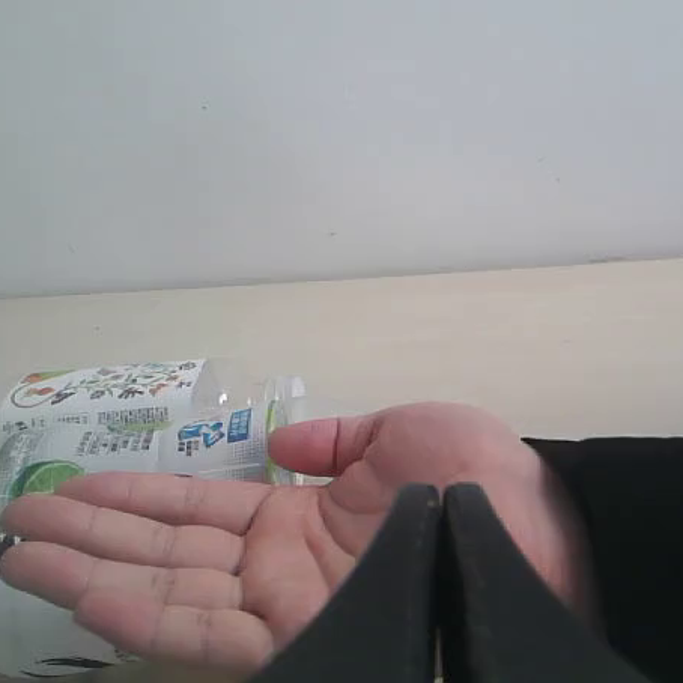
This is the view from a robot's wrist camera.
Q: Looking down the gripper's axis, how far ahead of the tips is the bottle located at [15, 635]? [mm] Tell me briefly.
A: 145 mm in the pointing direction.
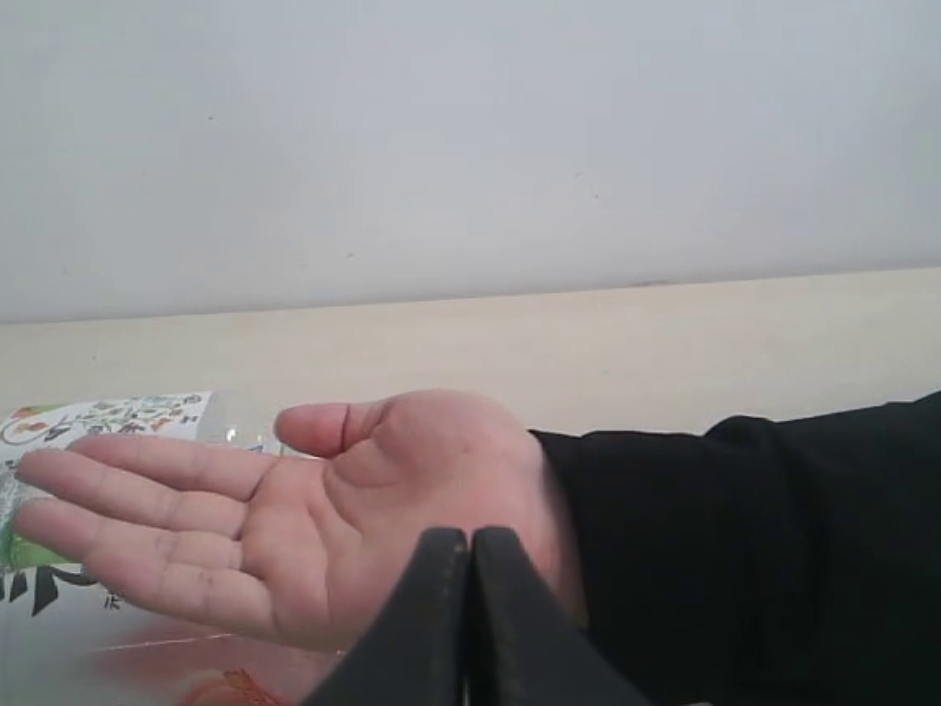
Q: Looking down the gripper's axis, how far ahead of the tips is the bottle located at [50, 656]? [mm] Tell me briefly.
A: 151 mm in the pointing direction.
